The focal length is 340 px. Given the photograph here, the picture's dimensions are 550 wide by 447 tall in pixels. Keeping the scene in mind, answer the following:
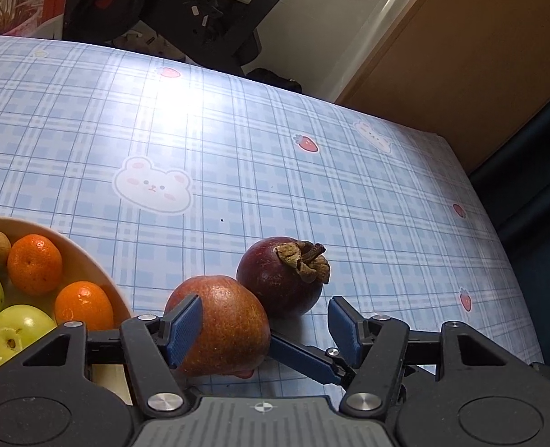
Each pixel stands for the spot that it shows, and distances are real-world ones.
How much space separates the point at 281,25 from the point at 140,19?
1.623ft

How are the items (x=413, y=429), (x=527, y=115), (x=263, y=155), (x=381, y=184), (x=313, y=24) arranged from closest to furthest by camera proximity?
(x=413, y=429)
(x=263, y=155)
(x=381, y=184)
(x=527, y=115)
(x=313, y=24)

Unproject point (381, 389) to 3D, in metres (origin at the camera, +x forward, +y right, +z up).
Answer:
(0.064, 0.023, -0.036)

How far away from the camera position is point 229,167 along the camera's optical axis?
303 mm

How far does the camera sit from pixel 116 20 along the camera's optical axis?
2.796ft

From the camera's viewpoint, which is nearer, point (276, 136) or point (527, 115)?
point (276, 136)

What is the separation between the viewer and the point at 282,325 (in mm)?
243

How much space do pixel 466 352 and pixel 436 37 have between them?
1.834 ft

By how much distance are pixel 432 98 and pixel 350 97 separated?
0.156 meters

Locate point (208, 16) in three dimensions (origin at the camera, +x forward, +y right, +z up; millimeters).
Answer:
(751, -169, 542)

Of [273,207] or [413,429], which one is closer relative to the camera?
[413,429]

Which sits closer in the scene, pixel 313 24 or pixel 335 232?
pixel 335 232

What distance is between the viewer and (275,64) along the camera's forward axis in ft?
3.874

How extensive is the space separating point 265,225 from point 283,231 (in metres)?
0.017

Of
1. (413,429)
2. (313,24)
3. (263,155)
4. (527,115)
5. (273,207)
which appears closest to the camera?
(413,429)

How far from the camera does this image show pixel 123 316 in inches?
6.75

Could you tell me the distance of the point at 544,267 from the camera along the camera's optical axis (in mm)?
450

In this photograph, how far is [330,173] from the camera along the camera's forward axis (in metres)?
0.363

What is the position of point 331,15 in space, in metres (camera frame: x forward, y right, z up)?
(0.987, 0.200, 0.715)

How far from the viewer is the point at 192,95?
337mm

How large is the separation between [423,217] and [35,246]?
40.7 cm

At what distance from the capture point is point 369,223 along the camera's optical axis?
0.346 m

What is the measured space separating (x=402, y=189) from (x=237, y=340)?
1.083ft
